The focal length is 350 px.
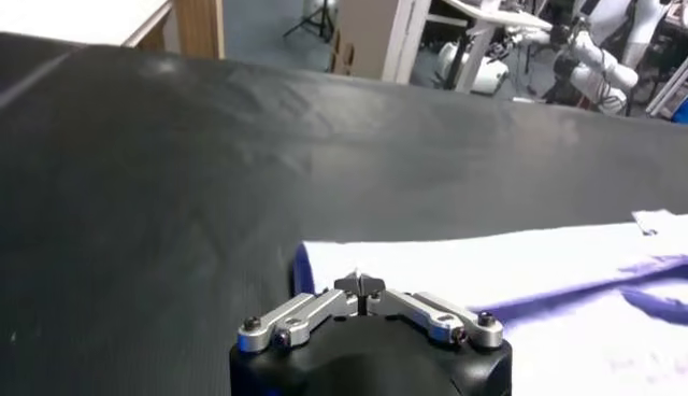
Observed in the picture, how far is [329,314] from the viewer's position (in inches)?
7.07

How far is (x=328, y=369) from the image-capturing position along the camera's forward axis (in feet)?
0.426

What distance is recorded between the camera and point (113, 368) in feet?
0.682

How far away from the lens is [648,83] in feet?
11.751

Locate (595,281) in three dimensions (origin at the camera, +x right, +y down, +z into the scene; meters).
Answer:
(0.228, 0.075, 0.318)

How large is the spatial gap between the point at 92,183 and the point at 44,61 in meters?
0.271

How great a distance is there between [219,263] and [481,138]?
413 millimetres

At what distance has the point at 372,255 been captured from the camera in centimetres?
30.2

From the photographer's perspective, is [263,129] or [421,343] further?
[263,129]

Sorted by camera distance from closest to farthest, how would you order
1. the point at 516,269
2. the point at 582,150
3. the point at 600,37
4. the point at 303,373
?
1. the point at 303,373
2. the point at 516,269
3. the point at 582,150
4. the point at 600,37

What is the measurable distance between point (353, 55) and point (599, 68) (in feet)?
3.841

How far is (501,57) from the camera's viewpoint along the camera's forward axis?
2.091 metres

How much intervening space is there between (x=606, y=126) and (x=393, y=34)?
2.398 feet

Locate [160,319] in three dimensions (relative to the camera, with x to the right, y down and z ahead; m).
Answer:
(-0.123, 0.080, 0.235)

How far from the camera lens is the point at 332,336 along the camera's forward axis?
0.155 m

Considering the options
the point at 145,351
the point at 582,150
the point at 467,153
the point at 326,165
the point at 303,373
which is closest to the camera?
the point at 303,373

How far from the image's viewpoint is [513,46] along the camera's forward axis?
210.6 cm

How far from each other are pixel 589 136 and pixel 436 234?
17.52 inches

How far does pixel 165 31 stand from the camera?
3.284ft

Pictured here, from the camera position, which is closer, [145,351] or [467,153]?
[145,351]

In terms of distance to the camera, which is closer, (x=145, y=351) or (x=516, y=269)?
(x=145, y=351)

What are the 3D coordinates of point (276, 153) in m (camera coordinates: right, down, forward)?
(-0.076, -0.051, 0.401)

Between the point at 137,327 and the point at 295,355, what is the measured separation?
0.145 meters
